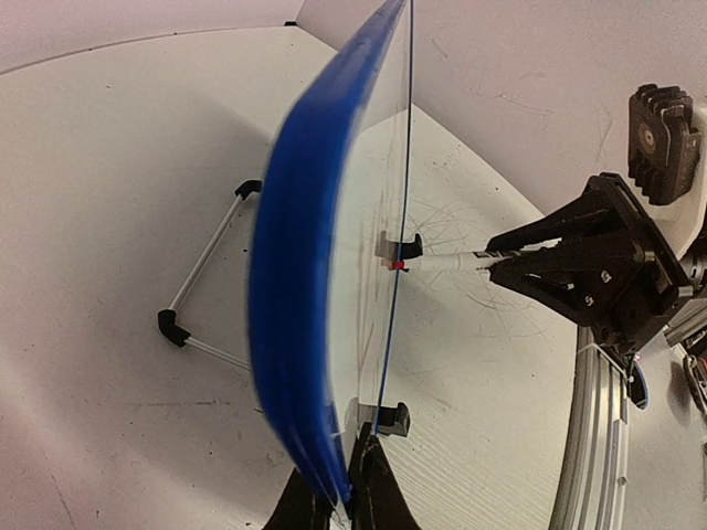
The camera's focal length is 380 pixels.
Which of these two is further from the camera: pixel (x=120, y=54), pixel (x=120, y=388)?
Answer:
pixel (x=120, y=54)
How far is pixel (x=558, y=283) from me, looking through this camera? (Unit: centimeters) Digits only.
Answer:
19.4
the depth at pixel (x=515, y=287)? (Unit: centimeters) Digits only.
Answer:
19.2
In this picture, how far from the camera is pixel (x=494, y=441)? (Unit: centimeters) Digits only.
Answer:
27.1
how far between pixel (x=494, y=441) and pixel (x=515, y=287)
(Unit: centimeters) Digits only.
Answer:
16.0
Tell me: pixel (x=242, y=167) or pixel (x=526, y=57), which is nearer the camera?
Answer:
pixel (x=242, y=167)
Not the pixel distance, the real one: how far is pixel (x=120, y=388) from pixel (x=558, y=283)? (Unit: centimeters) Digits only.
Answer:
26.0
